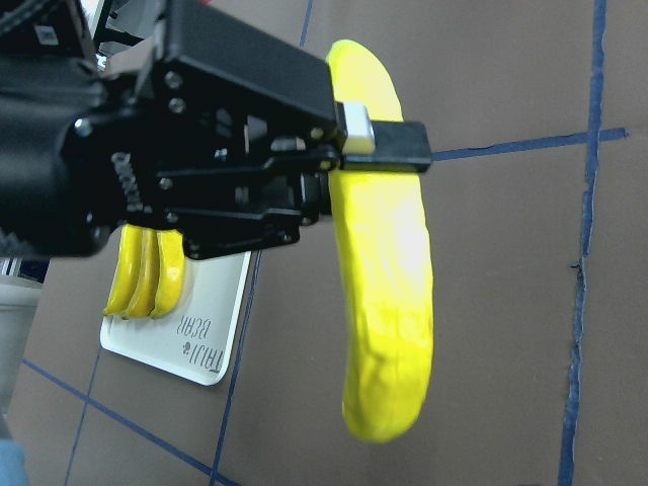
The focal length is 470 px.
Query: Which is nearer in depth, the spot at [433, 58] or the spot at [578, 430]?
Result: the spot at [578, 430]
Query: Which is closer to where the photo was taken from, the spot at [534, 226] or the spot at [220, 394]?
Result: the spot at [534, 226]
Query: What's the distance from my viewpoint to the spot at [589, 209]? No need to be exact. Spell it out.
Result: three hundred eighty millimetres
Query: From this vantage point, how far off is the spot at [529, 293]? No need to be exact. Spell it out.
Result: three hundred ninety-five millimetres
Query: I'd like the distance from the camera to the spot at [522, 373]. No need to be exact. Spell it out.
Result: three hundred eighty-two millimetres
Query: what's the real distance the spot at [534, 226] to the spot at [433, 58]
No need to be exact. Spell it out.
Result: two hundred thirty-five millimetres
